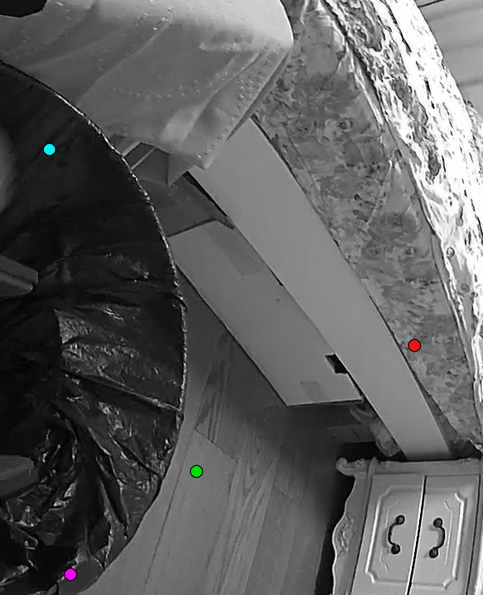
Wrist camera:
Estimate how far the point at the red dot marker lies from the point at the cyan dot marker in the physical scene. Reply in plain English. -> About 99.1 cm.
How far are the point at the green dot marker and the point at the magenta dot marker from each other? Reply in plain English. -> About 95.1 cm.
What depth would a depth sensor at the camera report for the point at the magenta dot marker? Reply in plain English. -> Around 18.9 cm.
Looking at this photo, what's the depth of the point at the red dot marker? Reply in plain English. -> I'd estimate 110.9 cm.
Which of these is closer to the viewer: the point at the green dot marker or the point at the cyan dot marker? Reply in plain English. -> The point at the cyan dot marker is closer to the camera.
